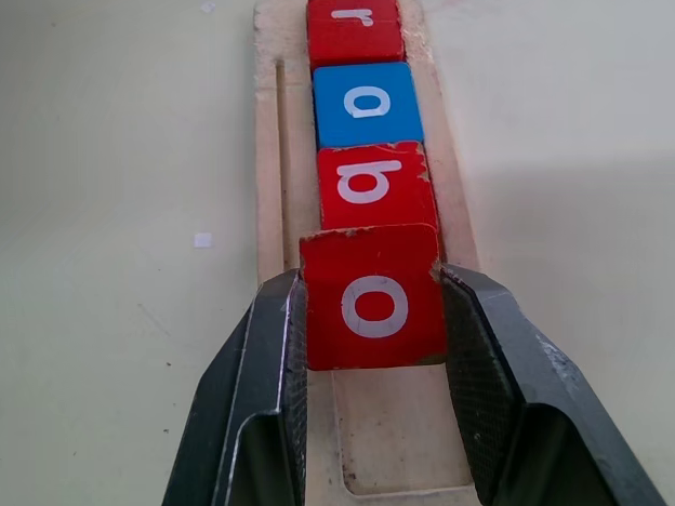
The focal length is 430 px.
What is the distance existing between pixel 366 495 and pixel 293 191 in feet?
0.261

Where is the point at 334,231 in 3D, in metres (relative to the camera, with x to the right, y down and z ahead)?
(0.000, -0.005, 0.096)

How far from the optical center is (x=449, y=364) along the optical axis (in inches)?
3.46

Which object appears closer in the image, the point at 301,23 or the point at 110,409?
the point at 110,409

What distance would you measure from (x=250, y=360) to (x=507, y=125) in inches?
4.42

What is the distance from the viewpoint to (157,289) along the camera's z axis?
118 millimetres

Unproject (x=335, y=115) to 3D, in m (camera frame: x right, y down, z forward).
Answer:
(0.000, -0.042, 0.129)

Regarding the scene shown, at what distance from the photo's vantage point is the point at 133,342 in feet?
0.369

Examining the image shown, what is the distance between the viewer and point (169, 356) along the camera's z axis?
11.1 centimetres

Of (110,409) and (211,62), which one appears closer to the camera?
(110,409)

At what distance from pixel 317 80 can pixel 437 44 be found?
0.153 feet

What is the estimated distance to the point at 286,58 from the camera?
14.2 centimetres

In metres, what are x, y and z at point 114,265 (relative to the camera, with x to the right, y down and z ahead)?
(-0.064, 0.004, 0.121)

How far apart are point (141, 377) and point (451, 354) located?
0.078 meters

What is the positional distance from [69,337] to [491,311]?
0.352ft

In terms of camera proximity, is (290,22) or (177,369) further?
(290,22)

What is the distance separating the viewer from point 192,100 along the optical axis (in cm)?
14.1

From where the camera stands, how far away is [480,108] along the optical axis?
138 mm

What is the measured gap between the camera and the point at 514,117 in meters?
0.137

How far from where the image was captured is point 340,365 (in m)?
0.089
